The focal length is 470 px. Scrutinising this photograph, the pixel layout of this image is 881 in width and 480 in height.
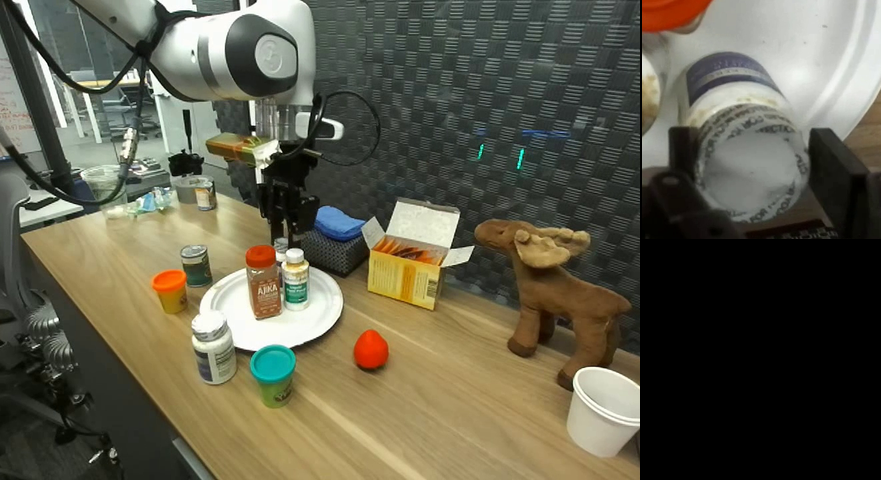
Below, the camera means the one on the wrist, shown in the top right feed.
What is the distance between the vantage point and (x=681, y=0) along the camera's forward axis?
121 millimetres

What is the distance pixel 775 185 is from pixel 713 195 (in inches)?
0.83

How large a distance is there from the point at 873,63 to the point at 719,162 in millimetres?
104

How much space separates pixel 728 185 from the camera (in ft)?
0.523

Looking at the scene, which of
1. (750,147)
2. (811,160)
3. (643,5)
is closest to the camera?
(643,5)

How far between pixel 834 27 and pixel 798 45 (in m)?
0.019

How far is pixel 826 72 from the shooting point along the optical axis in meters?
0.235

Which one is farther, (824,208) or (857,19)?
(857,19)

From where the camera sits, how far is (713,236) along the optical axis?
9.6 centimetres

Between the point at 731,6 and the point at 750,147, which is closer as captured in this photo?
the point at 750,147

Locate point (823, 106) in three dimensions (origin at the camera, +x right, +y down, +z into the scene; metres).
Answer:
(0.028, -0.006, 0.233)

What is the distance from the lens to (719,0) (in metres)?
0.226

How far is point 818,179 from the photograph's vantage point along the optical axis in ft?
0.559

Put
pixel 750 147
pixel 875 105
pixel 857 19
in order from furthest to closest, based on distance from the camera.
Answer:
pixel 875 105, pixel 857 19, pixel 750 147

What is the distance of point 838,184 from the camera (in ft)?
0.501

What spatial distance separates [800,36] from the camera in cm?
23.6

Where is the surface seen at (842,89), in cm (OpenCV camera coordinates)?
(3.7, -1.4, 23.1)

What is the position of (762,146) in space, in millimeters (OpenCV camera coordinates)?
(0, 9, 158)

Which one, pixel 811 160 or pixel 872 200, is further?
pixel 811 160

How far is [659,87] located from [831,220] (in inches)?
2.79

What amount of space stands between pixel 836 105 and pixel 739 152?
88 mm

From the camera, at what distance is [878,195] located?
128mm
